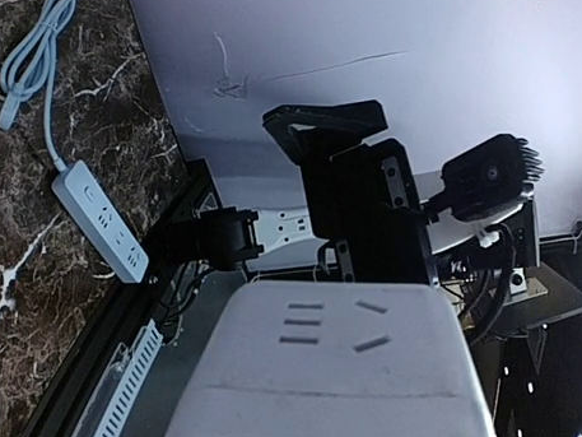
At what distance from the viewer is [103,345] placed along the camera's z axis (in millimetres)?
482

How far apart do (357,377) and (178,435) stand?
0.104ft

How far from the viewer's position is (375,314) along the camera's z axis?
0.296 ft

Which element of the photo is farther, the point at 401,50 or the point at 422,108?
the point at 422,108

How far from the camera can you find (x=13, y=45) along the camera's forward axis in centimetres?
38.7

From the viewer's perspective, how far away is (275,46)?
687mm

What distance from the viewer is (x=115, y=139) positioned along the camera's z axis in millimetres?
565

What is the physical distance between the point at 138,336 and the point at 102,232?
15.9 cm

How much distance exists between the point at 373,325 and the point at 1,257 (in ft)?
1.325

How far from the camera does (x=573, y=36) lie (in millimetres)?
575

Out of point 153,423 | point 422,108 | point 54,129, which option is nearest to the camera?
point 54,129

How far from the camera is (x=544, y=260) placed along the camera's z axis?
0.800 metres

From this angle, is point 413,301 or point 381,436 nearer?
point 381,436

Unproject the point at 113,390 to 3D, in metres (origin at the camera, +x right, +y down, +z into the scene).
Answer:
(-0.219, 0.206, 0.477)

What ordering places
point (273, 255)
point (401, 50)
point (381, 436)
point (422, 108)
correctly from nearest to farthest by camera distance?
point (381, 436), point (401, 50), point (422, 108), point (273, 255)

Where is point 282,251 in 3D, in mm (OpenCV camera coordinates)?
(-18, 68, 897)

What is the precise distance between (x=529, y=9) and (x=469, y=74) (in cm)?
15.3

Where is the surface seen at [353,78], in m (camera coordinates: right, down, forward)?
(0.101, -0.232, 0.693)

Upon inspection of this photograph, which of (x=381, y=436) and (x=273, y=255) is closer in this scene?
(x=381, y=436)

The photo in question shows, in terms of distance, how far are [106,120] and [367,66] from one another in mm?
411

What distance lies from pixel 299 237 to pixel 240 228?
0.277 feet

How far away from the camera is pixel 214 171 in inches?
32.76

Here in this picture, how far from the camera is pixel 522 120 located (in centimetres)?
67.1
